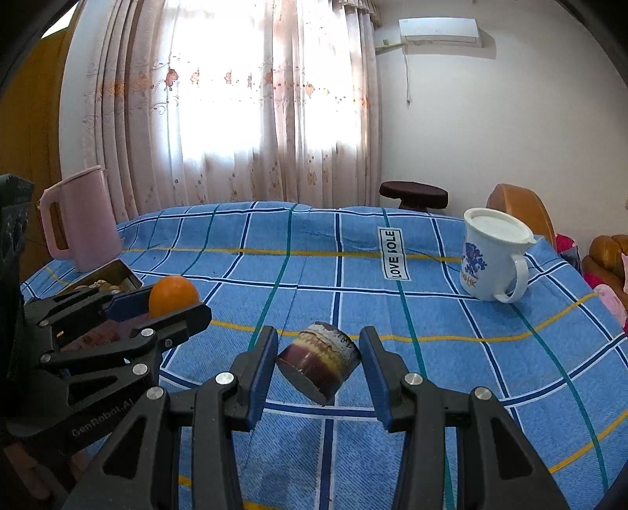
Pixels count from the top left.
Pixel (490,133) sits 1488 millimetres from the camera.
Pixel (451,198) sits 2003 millimetres from the camera.
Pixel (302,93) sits 1301 millimetres from the camera.
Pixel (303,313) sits 249 millimetres from the camera.
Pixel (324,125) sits 1597 millimetres from the camera.
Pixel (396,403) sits 68 millimetres from the camera.
